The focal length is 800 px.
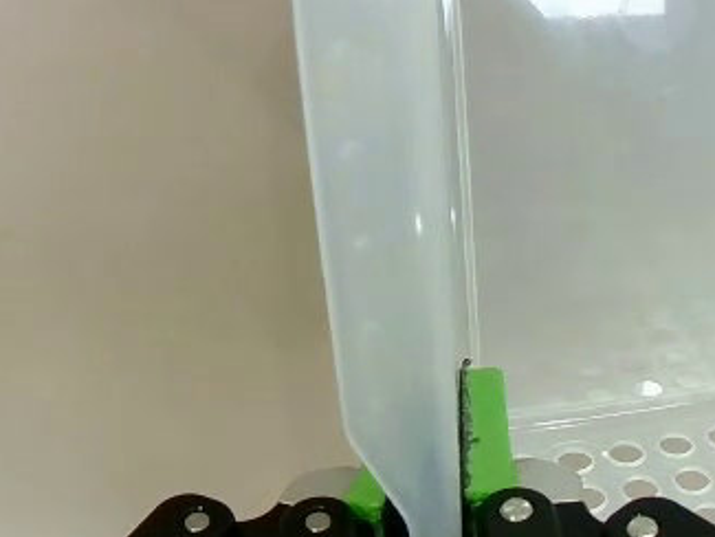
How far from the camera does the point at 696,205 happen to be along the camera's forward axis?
0.18 meters

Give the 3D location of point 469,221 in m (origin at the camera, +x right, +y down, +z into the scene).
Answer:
(0.027, -0.011, 0.188)

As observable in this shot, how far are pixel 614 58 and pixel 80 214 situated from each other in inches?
6.21

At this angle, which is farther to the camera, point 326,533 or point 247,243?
point 247,243

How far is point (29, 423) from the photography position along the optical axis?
0.28 meters

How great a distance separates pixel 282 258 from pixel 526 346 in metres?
0.07

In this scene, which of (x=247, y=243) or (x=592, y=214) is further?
(x=247, y=243)

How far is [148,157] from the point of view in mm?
218

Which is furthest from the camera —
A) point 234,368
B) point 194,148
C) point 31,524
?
point 31,524

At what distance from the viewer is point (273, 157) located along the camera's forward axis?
0.696 feet

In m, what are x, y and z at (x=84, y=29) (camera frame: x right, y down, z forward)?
(-0.075, -0.063, 0.201)

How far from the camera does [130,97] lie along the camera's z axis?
20.9cm

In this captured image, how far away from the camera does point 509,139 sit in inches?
6.90

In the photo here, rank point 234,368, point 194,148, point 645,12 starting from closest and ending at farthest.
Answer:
point 645,12, point 194,148, point 234,368

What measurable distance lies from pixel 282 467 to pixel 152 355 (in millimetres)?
59

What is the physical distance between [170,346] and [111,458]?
2.55 inches

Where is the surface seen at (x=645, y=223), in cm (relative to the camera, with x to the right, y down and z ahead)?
(6.9, -1.0, 18.2)

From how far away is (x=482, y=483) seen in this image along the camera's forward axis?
0.362 ft

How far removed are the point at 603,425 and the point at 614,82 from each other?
92 mm

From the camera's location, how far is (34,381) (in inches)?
10.61

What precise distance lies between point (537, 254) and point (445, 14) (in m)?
0.06

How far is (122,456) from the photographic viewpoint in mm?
281
